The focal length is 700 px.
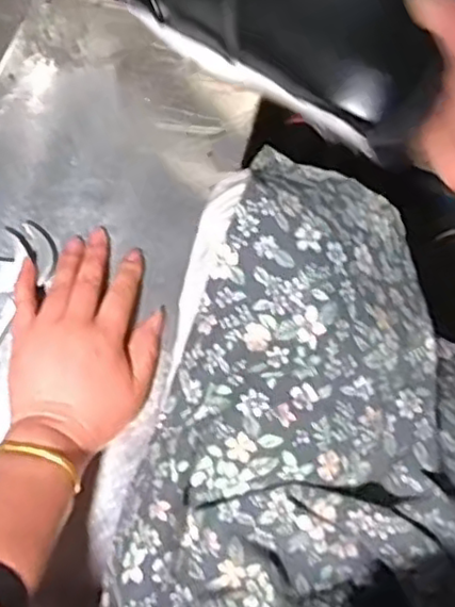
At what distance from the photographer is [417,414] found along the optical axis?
1.562ft

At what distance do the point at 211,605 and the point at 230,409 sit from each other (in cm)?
10.2

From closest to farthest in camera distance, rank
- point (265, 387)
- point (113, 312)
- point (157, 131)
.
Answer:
1. point (265, 387)
2. point (113, 312)
3. point (157, 131)

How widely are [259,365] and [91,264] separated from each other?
0.168 m

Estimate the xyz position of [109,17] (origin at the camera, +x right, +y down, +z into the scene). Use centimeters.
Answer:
(-10.5, -25.4, 58.4)

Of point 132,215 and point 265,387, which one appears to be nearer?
point 265,387

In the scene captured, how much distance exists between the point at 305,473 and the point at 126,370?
141 mm

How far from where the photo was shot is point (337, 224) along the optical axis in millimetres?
477

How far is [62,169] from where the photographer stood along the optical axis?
0.557 m

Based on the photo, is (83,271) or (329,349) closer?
(329,349)

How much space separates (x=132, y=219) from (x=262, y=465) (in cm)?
22.3

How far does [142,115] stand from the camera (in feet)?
1.881

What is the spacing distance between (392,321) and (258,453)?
12.6 cm

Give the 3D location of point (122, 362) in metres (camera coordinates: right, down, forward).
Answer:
(-0.075, 0.039, 0.500)

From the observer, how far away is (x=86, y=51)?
57.7 cm

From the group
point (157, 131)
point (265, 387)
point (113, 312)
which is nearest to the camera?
point (265, 387)

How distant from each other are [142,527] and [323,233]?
207mm

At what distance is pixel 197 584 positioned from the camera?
43.5cm

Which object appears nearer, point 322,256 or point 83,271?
point 322,256

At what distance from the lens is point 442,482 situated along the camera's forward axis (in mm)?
465

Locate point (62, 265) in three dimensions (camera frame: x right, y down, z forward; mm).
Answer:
(-127, -30, 532)

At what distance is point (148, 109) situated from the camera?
0.575 meters

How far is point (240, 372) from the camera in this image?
0.426 meters
